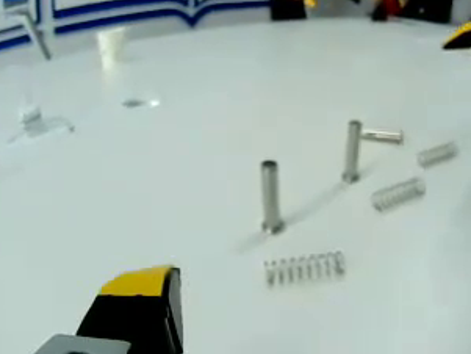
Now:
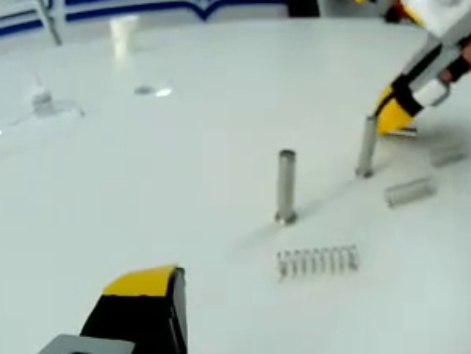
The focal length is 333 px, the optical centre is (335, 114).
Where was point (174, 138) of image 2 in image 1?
[162, 151]
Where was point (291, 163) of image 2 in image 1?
[274, 173]
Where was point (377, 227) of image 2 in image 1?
[365, 232]
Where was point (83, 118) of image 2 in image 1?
[73, 133]
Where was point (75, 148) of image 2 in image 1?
[66, 164]
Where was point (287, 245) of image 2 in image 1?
[273, 253]
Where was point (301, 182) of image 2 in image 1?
[284, 191]
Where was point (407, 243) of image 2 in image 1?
[395, 247]
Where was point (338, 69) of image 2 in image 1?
[325, 72]
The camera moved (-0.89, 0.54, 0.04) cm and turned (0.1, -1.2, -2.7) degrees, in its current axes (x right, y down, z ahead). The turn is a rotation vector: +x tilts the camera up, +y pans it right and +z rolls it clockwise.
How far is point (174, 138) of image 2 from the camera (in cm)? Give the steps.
Same point in image 1: (162, 151)
Lens distortion: too large to triangulate
Depth: about 33.3 cm
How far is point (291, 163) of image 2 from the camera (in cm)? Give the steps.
Same point in image 1: (274, 173)
Lens distortion: small
Corrected for the turn = (274, 173) rotated by (-0.1, 1.2, 2.7) degrees = (278, 171)
Shift in x = 278 - 291 = -13 px
Pixels from centre = 278 - 335 = -57 px
Depth = (focal length * move right - pixels from centre * move ahead) / shift = (333 * (-0.89) - (-57) * 0.04) / (-13) = (-296.37 - (-2.28)) / (-13) = -294.09 / (-13) = 22.6 cm
